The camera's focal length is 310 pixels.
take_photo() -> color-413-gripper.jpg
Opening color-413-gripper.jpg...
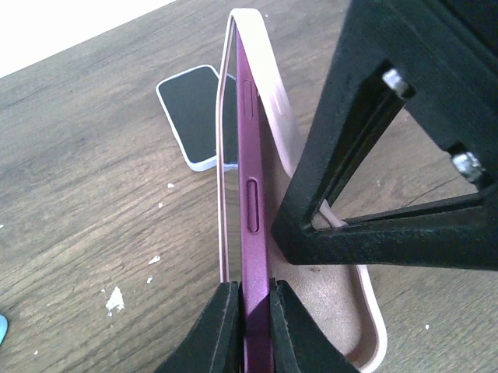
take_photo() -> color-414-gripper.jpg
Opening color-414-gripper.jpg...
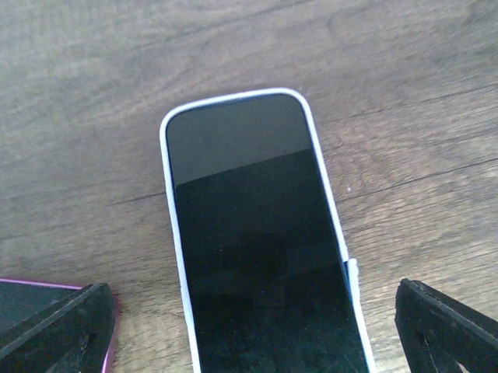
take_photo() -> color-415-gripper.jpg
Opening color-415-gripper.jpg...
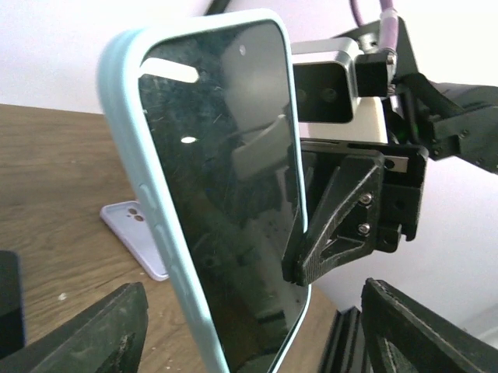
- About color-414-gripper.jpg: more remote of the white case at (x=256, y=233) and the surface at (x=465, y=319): The white case at (x=256, y=233)
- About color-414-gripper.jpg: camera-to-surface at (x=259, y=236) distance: 5.5 inches
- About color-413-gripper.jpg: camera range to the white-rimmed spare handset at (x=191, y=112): 13.1 inches
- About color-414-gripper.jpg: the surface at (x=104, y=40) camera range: 7.0 inches
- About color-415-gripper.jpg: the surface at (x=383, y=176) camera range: 7.7 inches
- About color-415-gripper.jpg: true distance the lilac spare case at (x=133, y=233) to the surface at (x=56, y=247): 4.6 inches
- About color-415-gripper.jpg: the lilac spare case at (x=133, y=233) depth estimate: 18.9 inches
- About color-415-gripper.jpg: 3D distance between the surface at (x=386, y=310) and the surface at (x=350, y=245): 4.4 inches
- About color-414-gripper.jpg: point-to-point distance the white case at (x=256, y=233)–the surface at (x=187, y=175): 1.7 inches
